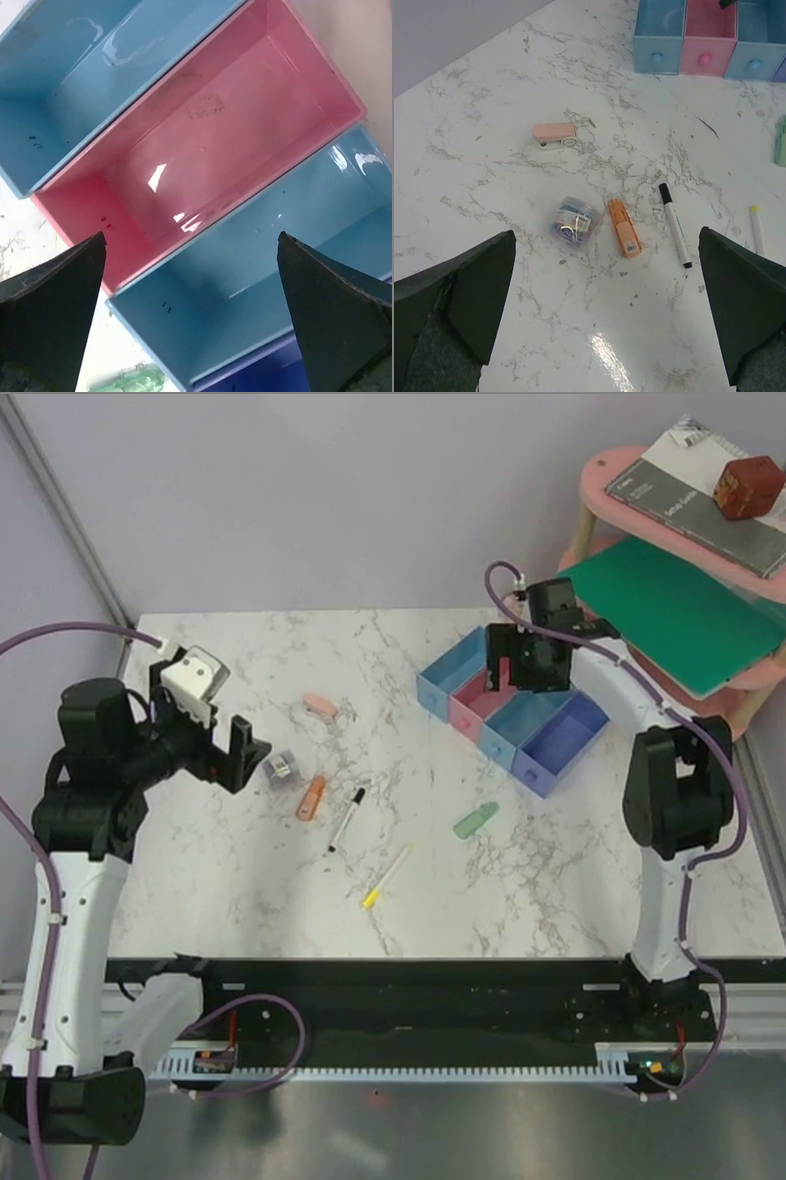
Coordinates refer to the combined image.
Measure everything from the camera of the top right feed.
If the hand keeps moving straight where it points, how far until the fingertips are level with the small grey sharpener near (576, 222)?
15.2 cm
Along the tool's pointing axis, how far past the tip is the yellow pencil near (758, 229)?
16.0 cm
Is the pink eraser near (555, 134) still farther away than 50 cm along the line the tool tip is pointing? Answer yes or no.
no
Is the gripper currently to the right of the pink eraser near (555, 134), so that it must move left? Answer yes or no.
yes
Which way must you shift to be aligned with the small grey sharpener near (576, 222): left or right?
left
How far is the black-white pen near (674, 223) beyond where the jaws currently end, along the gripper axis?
17.2 cm
